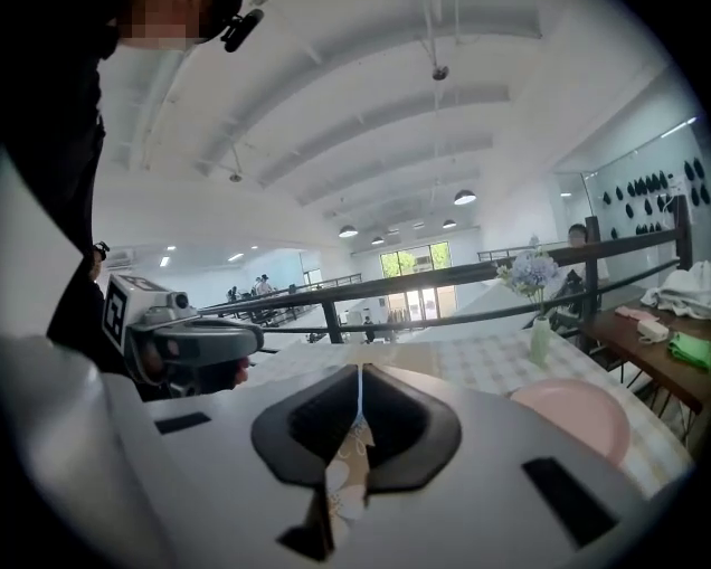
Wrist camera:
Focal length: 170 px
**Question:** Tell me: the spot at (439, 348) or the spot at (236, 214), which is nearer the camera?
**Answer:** The spot at (439, 348).

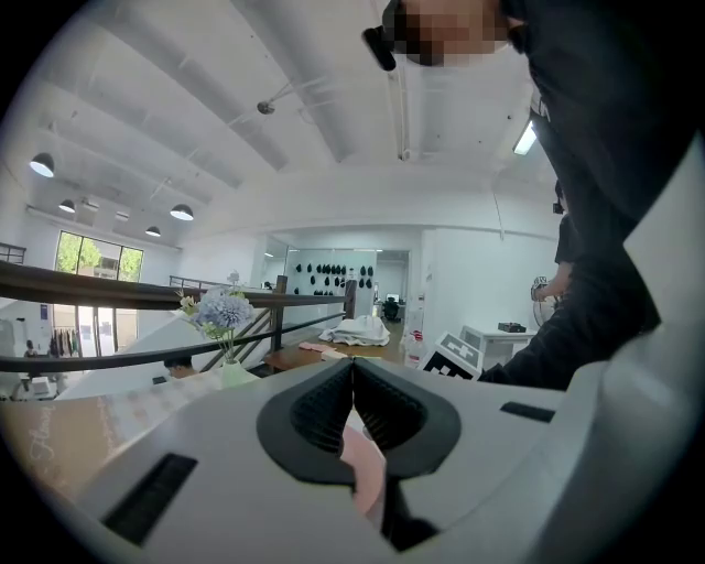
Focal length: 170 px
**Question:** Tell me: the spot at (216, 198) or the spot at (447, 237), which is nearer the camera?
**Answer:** The spot at (447, 237).

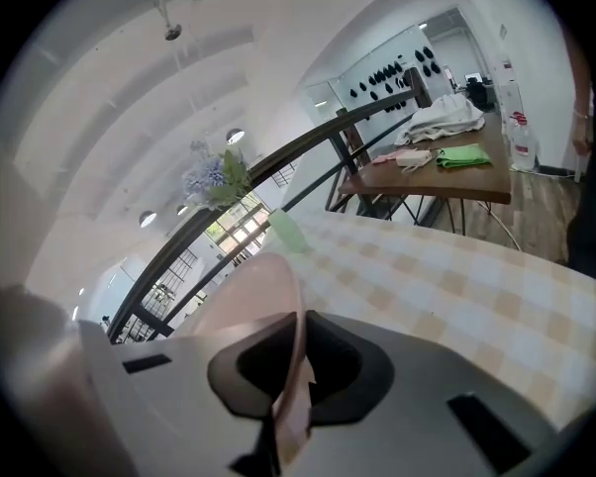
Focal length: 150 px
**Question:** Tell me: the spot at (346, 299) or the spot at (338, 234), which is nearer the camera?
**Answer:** The spot at (346, 299).

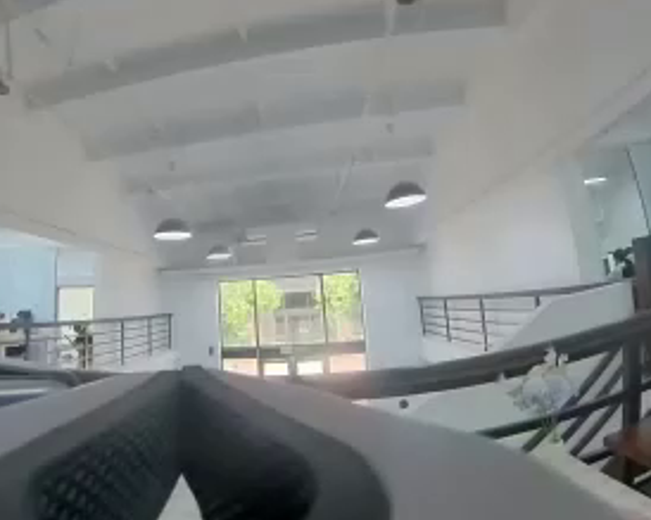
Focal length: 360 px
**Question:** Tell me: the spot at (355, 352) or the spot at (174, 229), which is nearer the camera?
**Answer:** The spot at (174, 229).

